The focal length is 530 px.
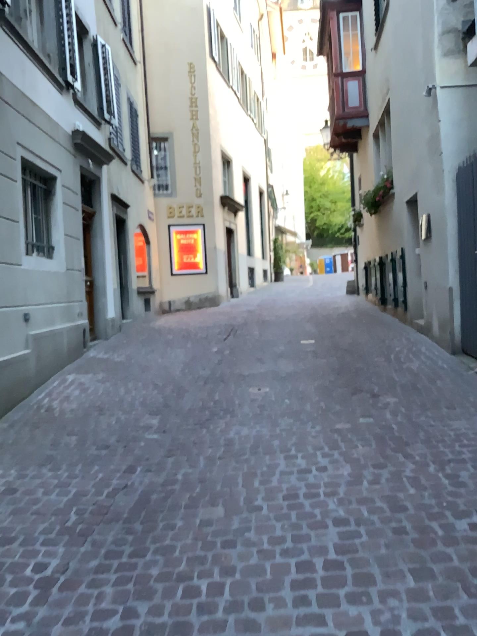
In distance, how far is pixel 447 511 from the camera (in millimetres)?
2482

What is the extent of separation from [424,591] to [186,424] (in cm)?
254

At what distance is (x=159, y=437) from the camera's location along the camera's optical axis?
3.97 m

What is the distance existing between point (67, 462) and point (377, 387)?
274 cm

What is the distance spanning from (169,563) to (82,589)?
36cm

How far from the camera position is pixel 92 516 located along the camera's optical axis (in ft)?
9.07

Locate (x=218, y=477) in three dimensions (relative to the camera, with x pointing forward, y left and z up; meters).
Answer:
(3.16, 0.11, -0.98)

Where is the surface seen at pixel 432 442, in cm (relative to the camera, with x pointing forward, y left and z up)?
(338, -124, -83)

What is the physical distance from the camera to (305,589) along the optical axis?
79.2 inches

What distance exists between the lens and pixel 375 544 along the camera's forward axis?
2.27 meters

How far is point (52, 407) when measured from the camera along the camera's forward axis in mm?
4809

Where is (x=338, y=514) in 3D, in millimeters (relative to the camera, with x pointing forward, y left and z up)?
(2553, -480, -972)

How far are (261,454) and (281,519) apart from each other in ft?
2.93

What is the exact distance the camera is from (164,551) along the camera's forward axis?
7.82 ft

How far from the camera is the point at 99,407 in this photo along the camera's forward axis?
15.7 ft

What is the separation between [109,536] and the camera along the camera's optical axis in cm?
256
